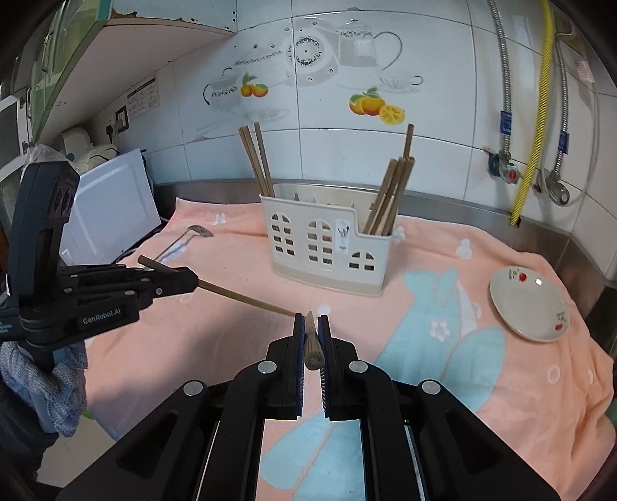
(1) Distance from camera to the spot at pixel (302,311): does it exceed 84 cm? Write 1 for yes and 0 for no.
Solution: 0
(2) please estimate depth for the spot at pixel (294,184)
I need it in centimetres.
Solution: Approx. 36.7 cm.
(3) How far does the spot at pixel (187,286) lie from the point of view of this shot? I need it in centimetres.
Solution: Approx. 17.8 cm.
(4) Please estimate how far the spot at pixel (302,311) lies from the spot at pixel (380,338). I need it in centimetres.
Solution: Approx. 11.8 cm.
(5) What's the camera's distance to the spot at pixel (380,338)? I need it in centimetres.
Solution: Approx. 29.6 cm.
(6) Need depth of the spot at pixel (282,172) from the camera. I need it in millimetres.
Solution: Approx. 482 mm.
